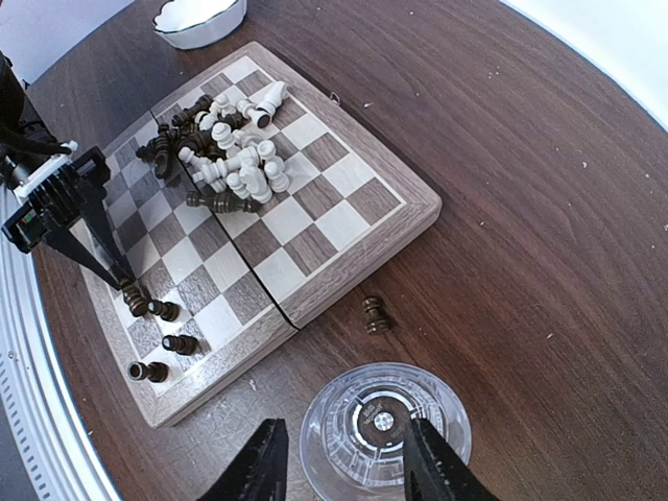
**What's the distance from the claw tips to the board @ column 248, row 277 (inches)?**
7.1 in

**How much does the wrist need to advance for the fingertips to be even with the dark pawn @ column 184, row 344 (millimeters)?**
119 mm

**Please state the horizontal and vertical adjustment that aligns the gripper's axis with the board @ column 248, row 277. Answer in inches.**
left by 2.7 in, down by 1.4 in

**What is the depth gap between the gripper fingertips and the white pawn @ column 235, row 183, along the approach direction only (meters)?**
0.190 m

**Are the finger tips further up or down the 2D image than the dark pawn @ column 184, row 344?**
down

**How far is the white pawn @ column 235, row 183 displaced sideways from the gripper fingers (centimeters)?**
left by 8.0 cm

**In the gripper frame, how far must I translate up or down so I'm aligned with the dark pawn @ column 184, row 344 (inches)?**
down by 2.7 in

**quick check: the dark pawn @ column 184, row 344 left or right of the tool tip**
left

